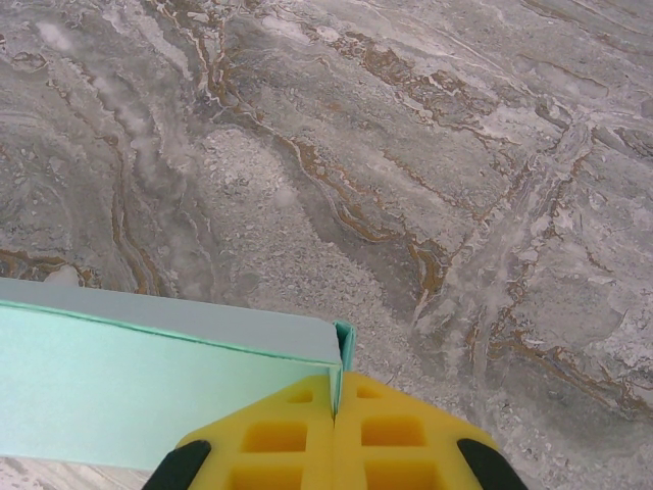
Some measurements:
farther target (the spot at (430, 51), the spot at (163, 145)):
the spot at (430, 51)
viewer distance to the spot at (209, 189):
23.5 centimeters
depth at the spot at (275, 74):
26.9 centimeters
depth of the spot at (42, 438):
9.8 centimeters
